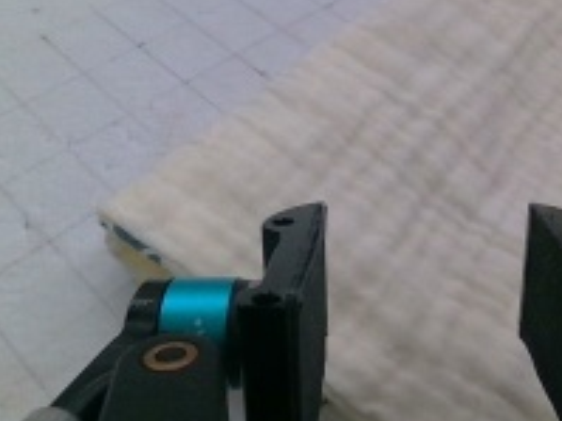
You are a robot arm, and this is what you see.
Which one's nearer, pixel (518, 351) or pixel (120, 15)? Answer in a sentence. Pixel (518, 351) is in front.
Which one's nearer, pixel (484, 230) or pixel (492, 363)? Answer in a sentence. Pixel (492, 363) is in front.
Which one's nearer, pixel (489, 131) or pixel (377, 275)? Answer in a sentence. Pixel (377, 275) is in front.
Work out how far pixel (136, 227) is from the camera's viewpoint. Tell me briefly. Around 15.6 cm.
